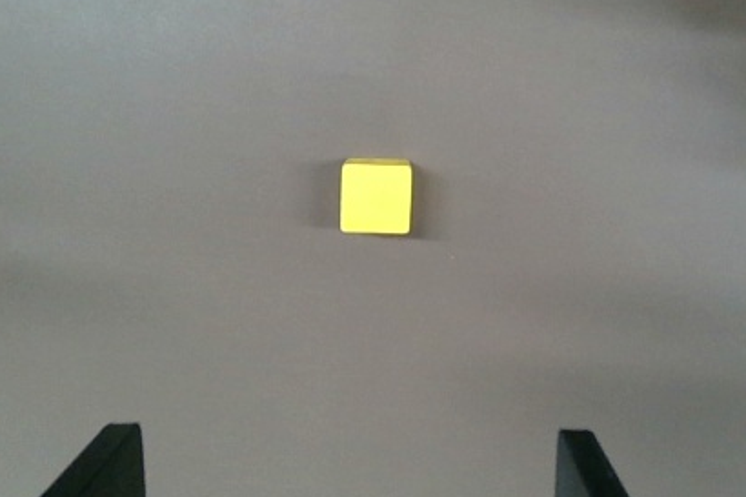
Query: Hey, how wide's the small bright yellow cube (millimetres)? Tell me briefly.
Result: The small bright yellow cube is roughly 49 millimetres across.
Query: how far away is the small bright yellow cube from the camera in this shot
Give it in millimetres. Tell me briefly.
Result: The depth of the small bright yellow cube is 496 millimetres.
